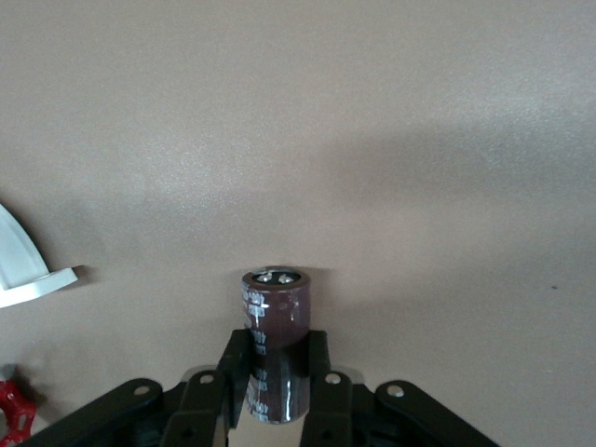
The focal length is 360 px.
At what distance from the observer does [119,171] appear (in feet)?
0.57

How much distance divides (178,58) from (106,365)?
0.16 metres

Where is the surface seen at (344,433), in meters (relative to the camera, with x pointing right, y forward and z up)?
(0.010, 0.086, -0.049)

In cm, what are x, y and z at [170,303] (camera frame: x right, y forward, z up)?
(-6.6, 18.2, -3.8)

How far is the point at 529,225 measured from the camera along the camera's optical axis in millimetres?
156

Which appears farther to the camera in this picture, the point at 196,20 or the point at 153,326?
the point at 153,326

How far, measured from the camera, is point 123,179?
6.87 inches

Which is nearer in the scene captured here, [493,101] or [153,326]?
[493,101]

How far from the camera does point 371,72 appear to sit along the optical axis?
0.503 ft

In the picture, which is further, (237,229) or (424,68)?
(237,229)

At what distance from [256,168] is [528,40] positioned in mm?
124

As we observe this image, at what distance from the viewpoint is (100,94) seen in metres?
0.17

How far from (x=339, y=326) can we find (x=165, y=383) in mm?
98

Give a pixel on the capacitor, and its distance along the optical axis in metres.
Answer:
[275, 330], 0.146 metres

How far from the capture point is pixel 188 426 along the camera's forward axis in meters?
0.09

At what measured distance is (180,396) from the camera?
11.7 centimetres

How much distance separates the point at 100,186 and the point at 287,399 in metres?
0.13

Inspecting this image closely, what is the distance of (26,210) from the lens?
184 mm
